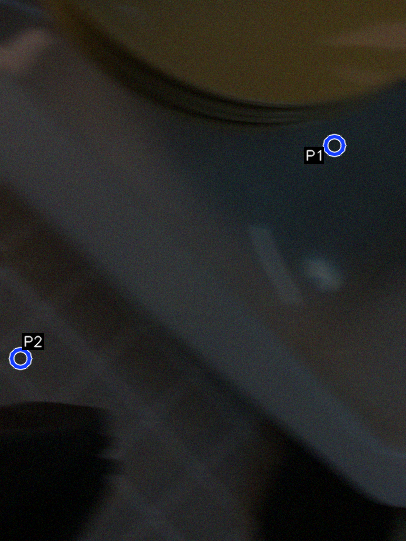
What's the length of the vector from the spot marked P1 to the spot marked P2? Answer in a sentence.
It comes to 249 millimeters.
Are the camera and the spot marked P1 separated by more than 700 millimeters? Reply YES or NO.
NO.
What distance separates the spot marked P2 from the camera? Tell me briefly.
Approximately 322 millimeters.
